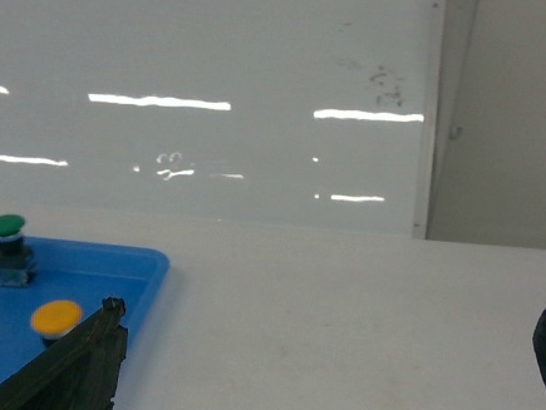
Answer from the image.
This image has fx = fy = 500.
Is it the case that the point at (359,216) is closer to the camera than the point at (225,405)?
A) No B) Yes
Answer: A) No
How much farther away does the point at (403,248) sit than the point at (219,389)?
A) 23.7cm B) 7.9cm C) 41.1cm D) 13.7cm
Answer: A) 23.7cm
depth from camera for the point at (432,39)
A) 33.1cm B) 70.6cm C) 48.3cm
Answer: B) 70.6cm
